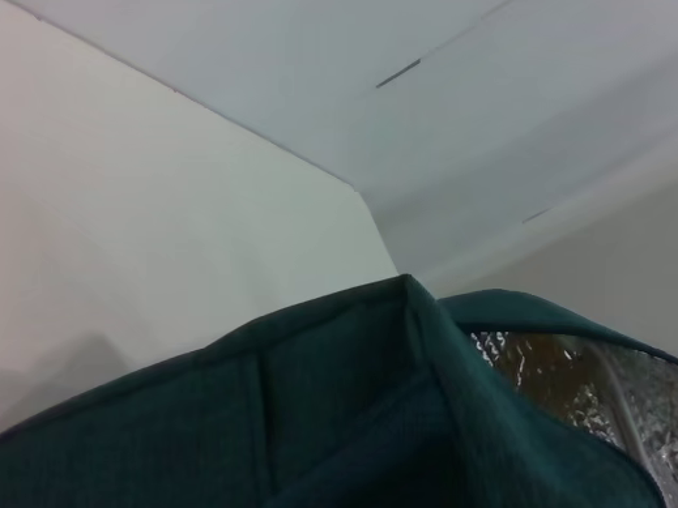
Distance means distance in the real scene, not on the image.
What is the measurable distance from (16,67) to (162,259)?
122 mm

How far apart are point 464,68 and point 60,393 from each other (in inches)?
19.63

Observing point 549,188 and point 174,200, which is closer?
point 174,200

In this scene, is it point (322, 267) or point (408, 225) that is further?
point (408, 225)

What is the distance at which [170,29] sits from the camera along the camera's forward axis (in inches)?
19.38

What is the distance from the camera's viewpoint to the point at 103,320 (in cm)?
37.2

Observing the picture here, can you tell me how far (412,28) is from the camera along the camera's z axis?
60.6 cm

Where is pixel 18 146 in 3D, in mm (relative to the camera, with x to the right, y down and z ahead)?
(-148, -50, 373)

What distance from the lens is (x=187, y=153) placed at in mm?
532

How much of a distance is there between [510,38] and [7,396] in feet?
1.746

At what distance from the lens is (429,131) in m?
0.815

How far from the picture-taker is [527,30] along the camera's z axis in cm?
68.9

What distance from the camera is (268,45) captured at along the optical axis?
1.805 feet

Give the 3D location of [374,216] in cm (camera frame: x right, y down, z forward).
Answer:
(4.4, -4.8, 100.0)

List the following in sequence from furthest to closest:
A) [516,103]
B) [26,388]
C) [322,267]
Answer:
[516,103] > [322,267] > [26,388]

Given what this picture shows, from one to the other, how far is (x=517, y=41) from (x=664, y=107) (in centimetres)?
45.3

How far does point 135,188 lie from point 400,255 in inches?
32.00

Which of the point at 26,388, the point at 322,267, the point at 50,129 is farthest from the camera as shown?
the point at 322,267

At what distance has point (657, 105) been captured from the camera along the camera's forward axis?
1.039 m

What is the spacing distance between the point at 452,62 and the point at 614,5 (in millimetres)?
158

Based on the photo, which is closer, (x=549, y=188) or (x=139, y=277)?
(x=139, y=277)

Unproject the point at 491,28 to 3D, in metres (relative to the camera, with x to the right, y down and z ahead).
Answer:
(0.126, -0.186, 0.658)

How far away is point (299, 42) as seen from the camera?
22.14 inches
